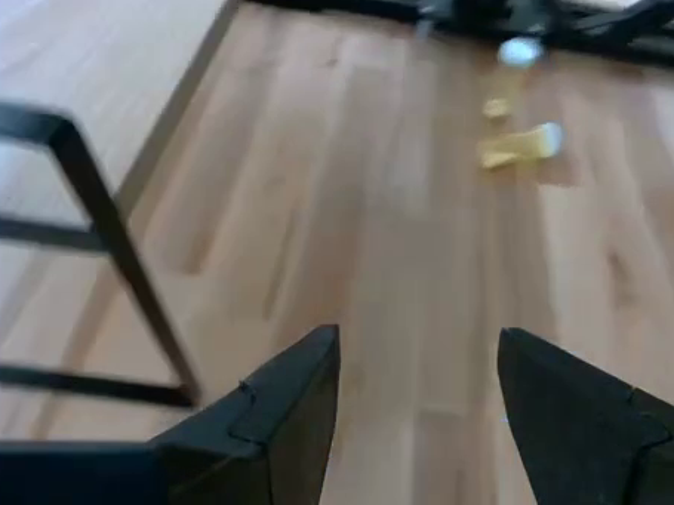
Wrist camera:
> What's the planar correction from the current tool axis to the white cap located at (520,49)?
To center the white cap located at (520,49) on the tool axis, the gripper moves 9.4 centimetres right and 8.7 centimetres up.
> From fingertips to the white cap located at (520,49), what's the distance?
Around 33.0 centimetres to the white cap located at (520,49).
